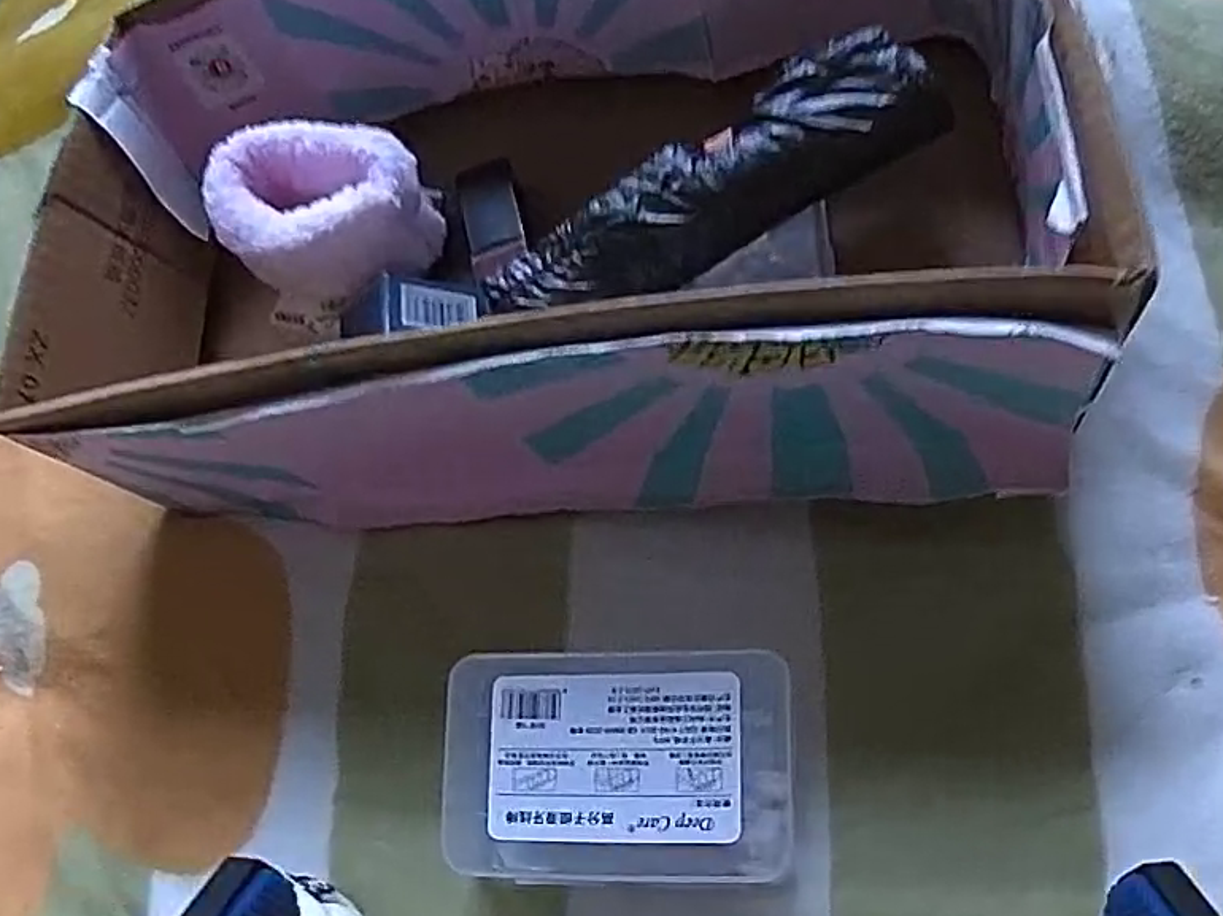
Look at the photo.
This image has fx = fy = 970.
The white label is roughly 1.6 inches across.
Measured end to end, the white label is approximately 2.4 inches.
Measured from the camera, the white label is 9.1 inches away.
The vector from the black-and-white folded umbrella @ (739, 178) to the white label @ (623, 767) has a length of 6.4 inches.
